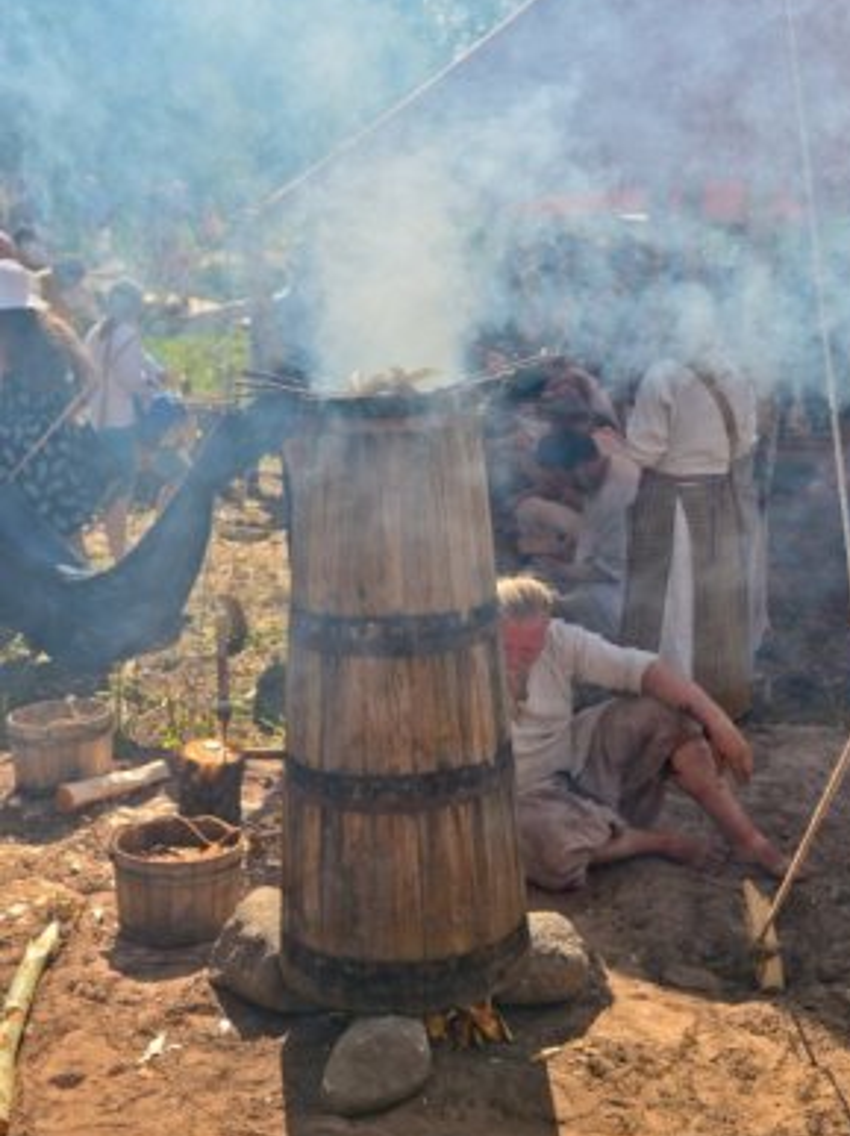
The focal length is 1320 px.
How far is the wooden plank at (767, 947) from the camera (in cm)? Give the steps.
Edges: (753, 881), (769, 993)
True size ~ 32.6 cm
Size in pixels = sqrt((769 - 753)**2 + (993 - 881)**2) = 113 px
Depth = focal length * true size / size in pixels = 1320 * 32.6 / 113 = 380.8 cm
